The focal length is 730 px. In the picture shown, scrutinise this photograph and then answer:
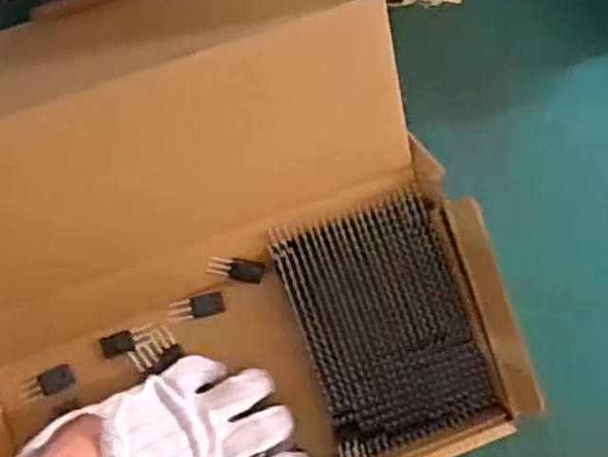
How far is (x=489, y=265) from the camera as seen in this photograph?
0.472m

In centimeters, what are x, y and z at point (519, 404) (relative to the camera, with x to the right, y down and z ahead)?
(14.1, 11.5, 47.6)

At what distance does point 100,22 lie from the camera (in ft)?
1.622

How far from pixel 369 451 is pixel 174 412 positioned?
138 millimetres

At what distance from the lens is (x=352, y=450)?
0.504m

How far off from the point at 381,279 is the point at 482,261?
72 millimetres

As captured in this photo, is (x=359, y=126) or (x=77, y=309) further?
(x=77, y=309)

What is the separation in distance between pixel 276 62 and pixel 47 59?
18.7 cm

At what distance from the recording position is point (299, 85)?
1.364ft

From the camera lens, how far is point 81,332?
0.532m

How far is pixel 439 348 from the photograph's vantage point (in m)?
0.503

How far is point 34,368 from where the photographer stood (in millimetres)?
534

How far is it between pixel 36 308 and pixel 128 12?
210 millimetres

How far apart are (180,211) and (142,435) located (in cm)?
14.3

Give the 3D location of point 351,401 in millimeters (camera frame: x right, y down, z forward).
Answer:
(33, 118, 507)

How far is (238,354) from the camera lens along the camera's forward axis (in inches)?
21.02

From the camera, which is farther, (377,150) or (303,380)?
(303,380)

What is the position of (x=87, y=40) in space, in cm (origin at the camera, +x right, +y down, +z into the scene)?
(-14.4, -12.6, 49.6)

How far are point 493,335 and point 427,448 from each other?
0.088 metres

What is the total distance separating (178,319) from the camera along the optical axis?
526 mm
